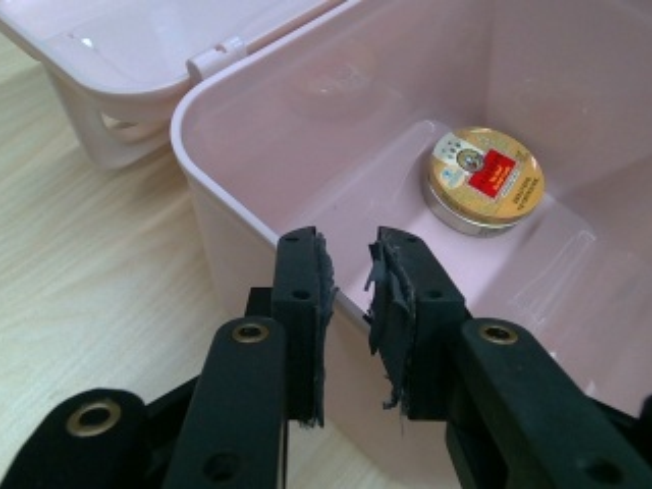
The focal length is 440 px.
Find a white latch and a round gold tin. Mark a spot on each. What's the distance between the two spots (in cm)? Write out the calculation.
White latch: pixel (227, 53), depth ≈ 14.5 cm
Round gold tin: pixel (485, 176), depth ≈ 26.5 cm
Gap in the image plane ≈ 13.5 cm
Depth gap = 26.5 - 14.5 = 12.0 cm
Distance = √(gap in the image plane² + depth gap²) = √(13.5² + 12.0²) = 18.1 cm
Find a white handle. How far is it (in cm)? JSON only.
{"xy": [119, 145], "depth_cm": 24.1}
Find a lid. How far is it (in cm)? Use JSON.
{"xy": [121, 43], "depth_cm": 19.5}
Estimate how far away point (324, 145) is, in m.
0.238
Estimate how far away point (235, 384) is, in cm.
6.1
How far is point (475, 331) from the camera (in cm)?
7.2
